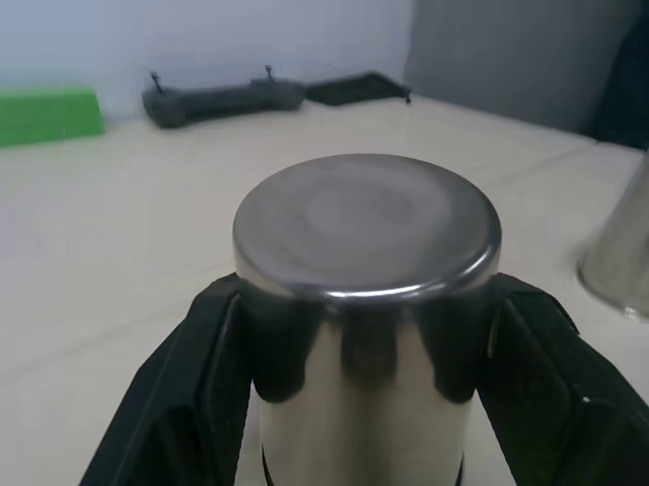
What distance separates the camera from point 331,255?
0.224ft

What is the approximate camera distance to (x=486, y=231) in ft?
0.233

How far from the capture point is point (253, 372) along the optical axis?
0.268 ft

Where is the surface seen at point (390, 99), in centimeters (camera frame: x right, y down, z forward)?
(11.8, -25.9, 71.2)

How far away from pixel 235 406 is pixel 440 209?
0.054 meters

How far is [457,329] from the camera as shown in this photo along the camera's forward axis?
0.067 metres

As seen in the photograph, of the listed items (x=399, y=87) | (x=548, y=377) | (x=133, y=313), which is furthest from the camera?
(x=399, y=87)

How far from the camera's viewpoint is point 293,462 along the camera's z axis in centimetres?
8.7

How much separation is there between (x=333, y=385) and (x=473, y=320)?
26 millimetres

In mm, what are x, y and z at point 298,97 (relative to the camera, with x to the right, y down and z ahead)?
(-38, -216, 585)

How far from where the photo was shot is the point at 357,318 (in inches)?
2.40

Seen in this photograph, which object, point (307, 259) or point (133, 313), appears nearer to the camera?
point (307, 259)

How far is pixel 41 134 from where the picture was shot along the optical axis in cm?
43.5

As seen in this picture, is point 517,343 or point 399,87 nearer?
point 517,343

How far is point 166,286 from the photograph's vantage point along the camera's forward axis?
8.94 inches

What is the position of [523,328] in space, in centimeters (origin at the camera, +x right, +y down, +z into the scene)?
(3.4, 1.4, 6.8)

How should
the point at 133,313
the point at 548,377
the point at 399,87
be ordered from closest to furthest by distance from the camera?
the point at 548,377 → the point at 133,313 → the point at 399,87

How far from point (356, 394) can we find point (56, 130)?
0.505 meters

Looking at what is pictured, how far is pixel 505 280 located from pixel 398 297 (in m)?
0.034

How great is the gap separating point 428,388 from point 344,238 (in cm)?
3.1

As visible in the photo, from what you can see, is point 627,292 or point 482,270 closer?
point 482,270

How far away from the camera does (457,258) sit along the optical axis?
0.214ft

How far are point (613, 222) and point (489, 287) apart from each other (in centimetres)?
21.0
